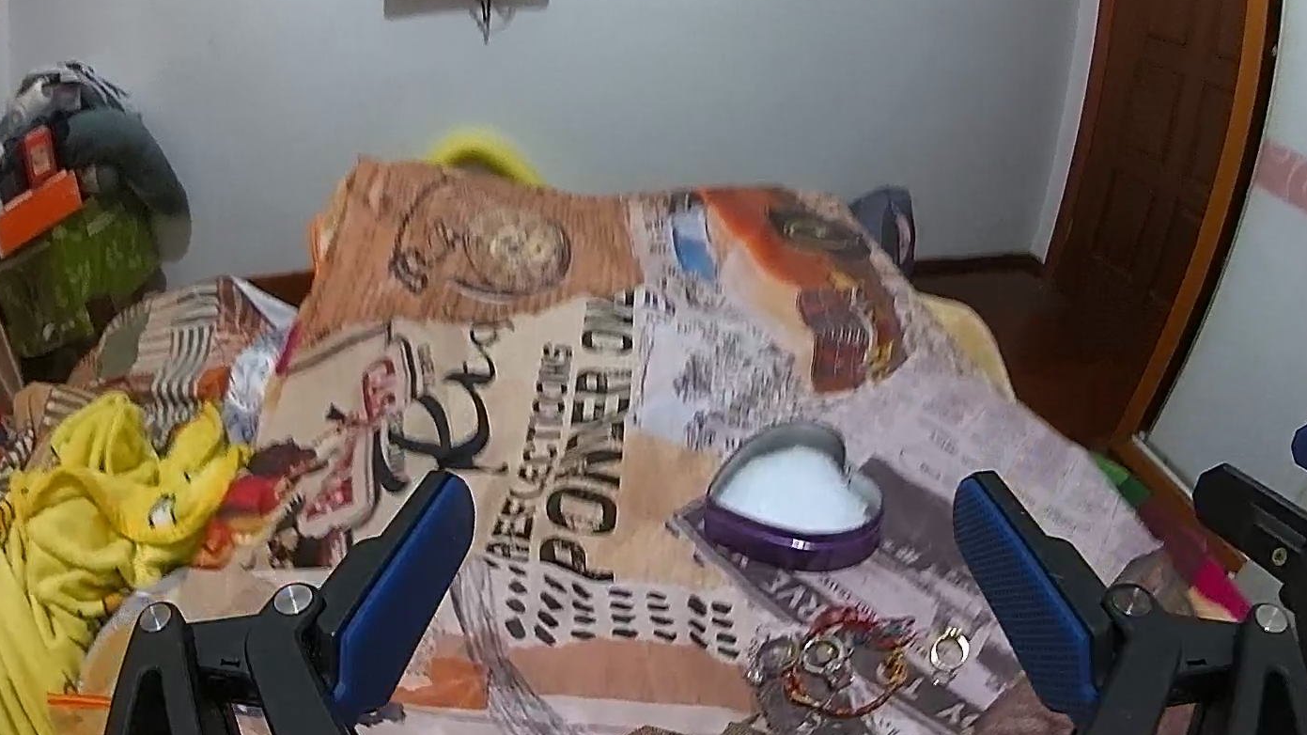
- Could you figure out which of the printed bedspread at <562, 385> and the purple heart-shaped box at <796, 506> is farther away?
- The printed bedspread lies farther out.
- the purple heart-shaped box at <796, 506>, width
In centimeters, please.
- Something like 10.0 centimeters.
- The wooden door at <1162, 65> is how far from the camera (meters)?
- Looks like 1.363 meters.
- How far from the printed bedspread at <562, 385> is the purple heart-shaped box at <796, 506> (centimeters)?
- approx 19.2 centimeters
